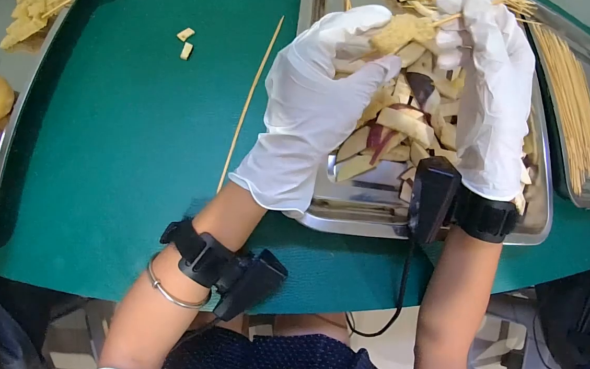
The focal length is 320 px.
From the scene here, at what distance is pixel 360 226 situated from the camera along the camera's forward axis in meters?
0.28

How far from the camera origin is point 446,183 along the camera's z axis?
0.744 ft

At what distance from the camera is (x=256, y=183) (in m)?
0.22

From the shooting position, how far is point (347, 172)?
12.56 inches

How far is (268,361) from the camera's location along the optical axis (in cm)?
42.8

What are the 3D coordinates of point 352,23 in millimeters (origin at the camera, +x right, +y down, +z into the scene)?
(38, -108, 194)

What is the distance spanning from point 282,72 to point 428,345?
287mm

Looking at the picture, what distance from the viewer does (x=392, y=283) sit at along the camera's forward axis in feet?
1.04

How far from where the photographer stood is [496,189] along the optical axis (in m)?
0.20

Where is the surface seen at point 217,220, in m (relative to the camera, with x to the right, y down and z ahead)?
(-0.057, 0.026, 0.232)

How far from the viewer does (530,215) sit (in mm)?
335

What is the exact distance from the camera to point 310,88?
204mm

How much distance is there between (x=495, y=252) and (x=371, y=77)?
0.19 m

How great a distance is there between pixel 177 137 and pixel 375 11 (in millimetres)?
220

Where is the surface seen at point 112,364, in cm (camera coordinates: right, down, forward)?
(-15.3, 15.1, 20.7)
